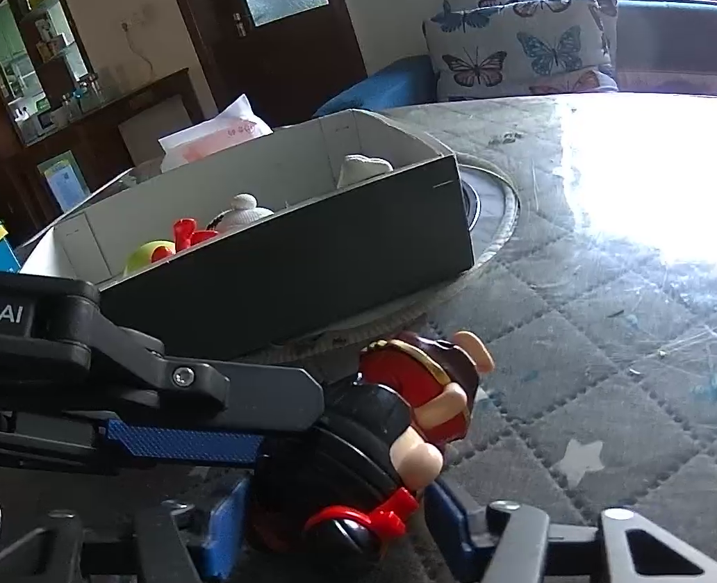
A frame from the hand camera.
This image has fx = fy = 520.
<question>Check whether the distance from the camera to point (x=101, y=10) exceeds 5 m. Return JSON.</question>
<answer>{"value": false}</answer>
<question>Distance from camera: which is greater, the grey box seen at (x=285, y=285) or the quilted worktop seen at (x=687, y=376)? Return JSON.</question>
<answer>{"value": "grey box"}</answer>
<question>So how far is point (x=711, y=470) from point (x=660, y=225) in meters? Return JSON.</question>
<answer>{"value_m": 0.182}</answer>
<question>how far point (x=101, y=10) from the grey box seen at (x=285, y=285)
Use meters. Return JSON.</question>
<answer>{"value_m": 3.032}</answer>
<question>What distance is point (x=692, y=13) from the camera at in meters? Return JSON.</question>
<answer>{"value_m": 1.303}</answer>
